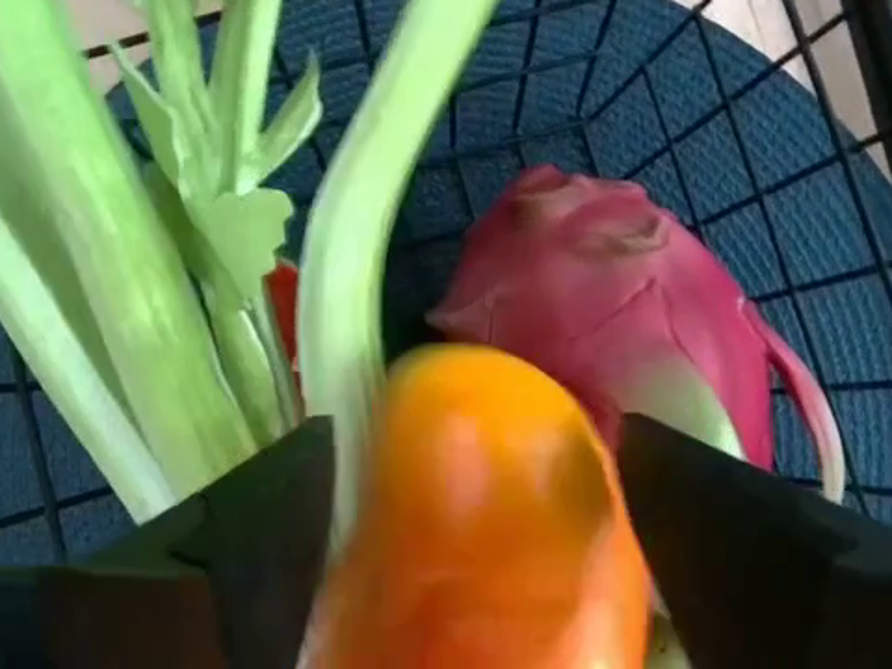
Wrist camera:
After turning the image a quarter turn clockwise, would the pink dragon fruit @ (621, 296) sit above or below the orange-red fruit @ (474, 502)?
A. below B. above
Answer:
A
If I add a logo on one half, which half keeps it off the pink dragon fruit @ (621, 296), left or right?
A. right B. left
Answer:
B
